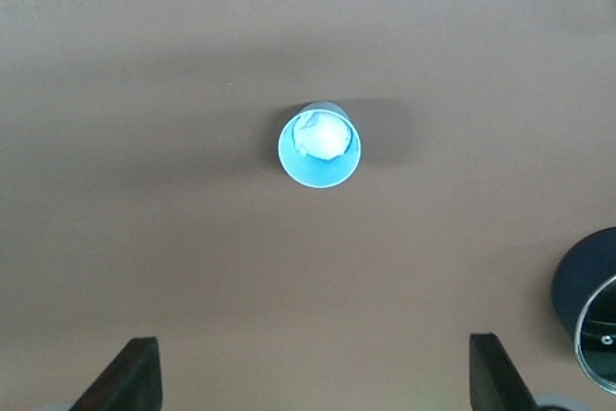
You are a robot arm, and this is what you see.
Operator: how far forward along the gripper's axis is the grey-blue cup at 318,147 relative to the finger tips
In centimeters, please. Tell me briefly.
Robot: Close to 39.0 centimeters.
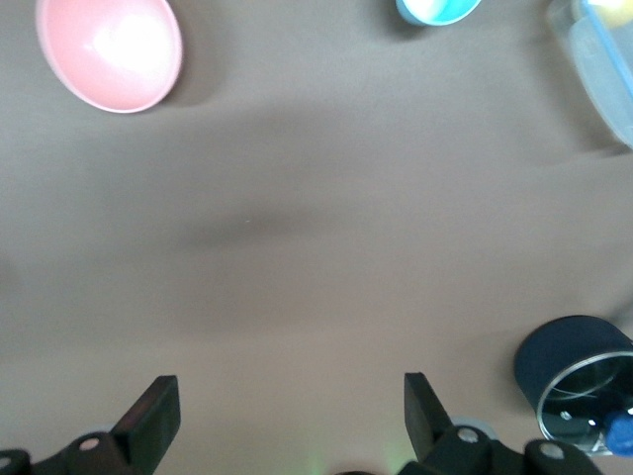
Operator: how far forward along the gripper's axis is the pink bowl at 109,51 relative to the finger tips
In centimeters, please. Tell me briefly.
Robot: Close to 27.7 centimeters.
